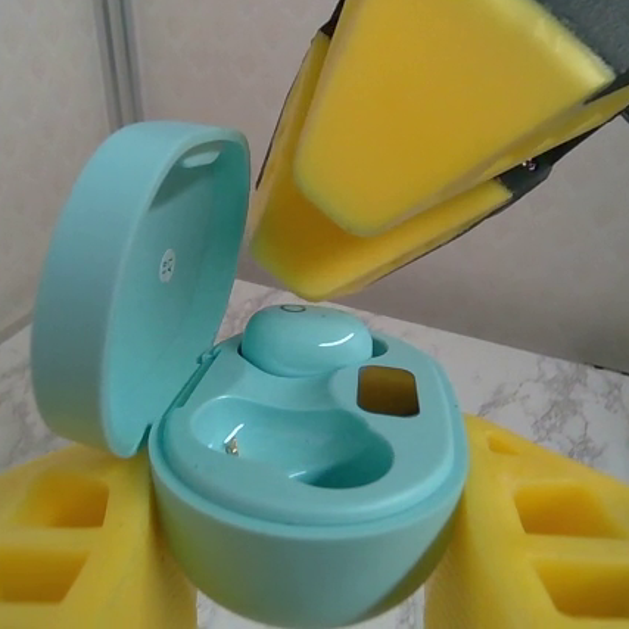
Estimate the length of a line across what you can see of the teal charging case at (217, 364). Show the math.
Real span ≈ 5.5 cm
Endpoints: (70, 193), (412, 592)
Span in the image = √((412 - 70)² + (592 - 193)²) = 526 px
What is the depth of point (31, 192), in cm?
67.6
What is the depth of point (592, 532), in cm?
6.3
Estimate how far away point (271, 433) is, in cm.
7.5
